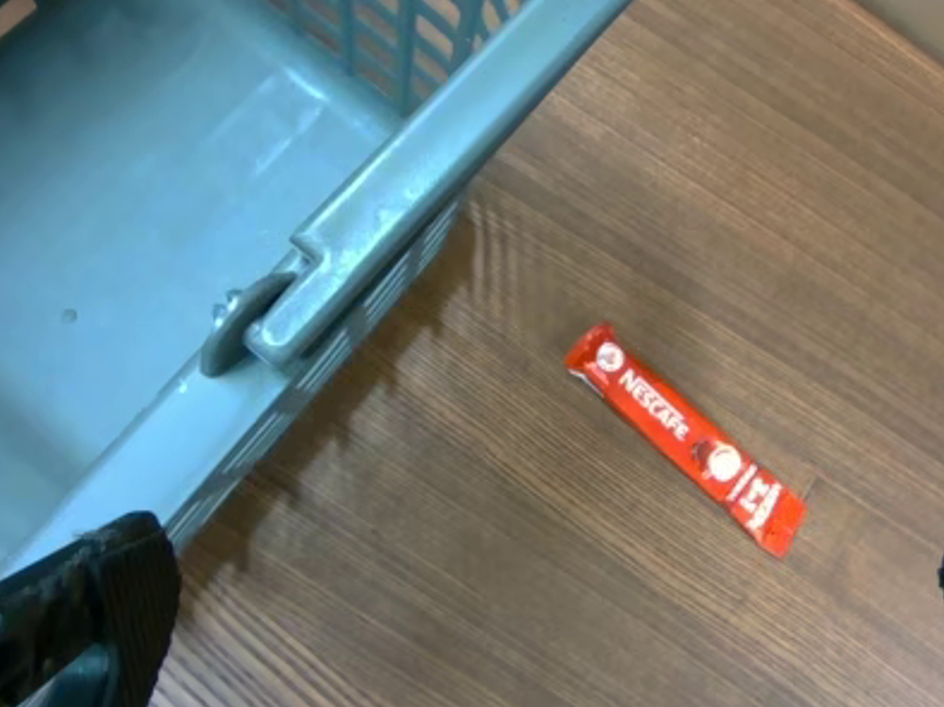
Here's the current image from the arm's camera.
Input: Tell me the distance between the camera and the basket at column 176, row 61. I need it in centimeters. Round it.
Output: about 40 cm
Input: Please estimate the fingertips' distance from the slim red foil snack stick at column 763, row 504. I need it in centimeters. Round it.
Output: about 35 cm
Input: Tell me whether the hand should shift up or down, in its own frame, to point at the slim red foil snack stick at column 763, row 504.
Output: down
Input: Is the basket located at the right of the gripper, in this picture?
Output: no
